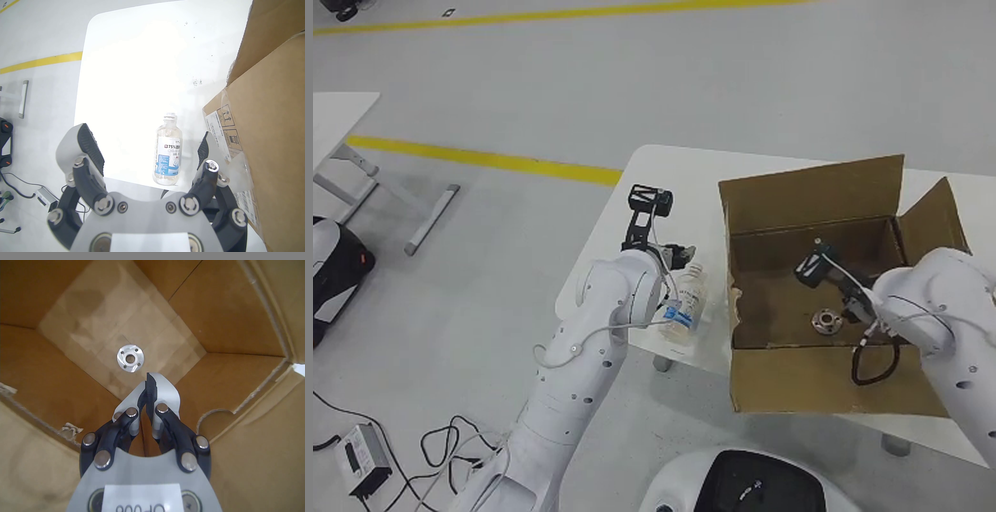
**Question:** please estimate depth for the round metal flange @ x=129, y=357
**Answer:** roughly 0.243 m

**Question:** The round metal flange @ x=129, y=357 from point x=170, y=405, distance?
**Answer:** roughly 0.174 m

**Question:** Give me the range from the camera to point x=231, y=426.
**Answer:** roughly 0.130 m

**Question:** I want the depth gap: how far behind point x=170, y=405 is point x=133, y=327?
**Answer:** roughly 0.135 m

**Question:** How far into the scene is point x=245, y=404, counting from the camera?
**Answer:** roughly 0.130 m

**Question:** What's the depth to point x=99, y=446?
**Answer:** roughly 0.063 m

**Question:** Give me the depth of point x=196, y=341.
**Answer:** roughly 0.250 m

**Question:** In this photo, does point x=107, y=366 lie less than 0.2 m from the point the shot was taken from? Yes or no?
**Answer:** no

